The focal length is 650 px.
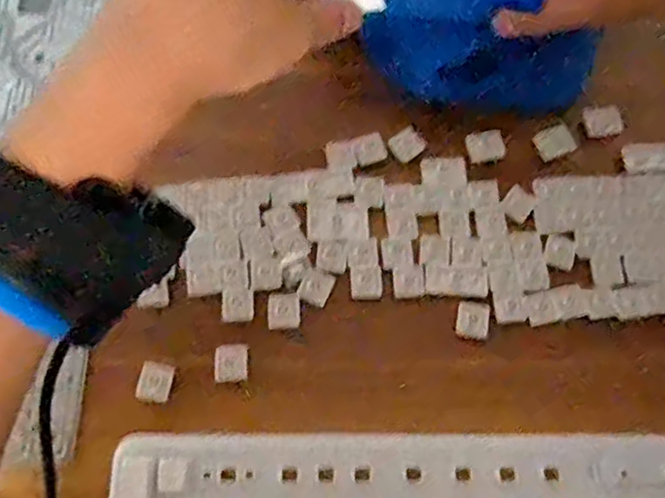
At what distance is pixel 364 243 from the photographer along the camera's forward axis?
1.274 ft

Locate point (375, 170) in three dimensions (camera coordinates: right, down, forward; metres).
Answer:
(0.027, -0.049, 0.407)

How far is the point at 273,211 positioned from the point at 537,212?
161 mm

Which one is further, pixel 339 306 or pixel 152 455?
pixel 339 306

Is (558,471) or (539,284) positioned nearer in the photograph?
(558,471)

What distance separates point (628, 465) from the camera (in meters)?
0.348

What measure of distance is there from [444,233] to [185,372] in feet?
0.564

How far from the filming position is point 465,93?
41.7 cm

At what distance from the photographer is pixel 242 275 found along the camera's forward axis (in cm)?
38.1

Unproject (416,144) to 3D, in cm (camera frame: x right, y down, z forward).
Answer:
(5.3, -6.7, 41.3)

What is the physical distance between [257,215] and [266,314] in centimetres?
6.1

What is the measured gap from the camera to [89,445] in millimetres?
353

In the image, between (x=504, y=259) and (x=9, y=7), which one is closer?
(x=504, y=259)

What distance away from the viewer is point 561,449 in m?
0.350

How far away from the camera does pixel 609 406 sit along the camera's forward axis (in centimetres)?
36.5

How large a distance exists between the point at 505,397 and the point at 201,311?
0.179 meters

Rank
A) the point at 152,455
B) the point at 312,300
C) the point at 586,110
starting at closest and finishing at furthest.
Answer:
1. the point at 152,455
2. the point at 312,300
3. the point at 586,110

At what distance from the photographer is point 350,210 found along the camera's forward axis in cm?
39.6

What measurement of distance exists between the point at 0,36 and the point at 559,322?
1.308 feet

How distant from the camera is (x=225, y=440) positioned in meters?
0.348

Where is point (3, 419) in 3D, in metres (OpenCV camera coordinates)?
(-0.114, 0.059, 0.224)

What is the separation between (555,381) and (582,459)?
0.043 meters

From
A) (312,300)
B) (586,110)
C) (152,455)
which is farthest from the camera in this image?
(586,110)
